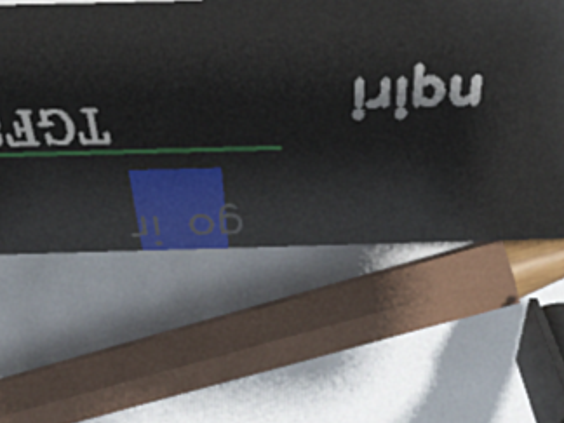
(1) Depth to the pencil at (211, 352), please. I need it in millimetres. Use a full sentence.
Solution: Seen from the camera, the pencil at (211, 352) lies at a depth of 90 mm.
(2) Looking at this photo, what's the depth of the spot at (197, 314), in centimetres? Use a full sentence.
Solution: From the lens, the spot at (197, 314) is about 9.7 cm away.
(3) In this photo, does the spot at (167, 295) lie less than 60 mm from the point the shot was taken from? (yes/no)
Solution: No
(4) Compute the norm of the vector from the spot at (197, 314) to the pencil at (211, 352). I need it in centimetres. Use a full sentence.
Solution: The distance of the spot at (197, 314) from the pencil at (211, 352) is about 0.8 cm.
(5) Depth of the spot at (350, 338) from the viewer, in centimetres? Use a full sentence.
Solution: The spot at (350, 338) lies at roughly 8.8 cm from the camera.
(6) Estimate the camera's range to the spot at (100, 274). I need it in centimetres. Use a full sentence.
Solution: The camera is separated from the spot at (100, 274) by 9.3 cm.
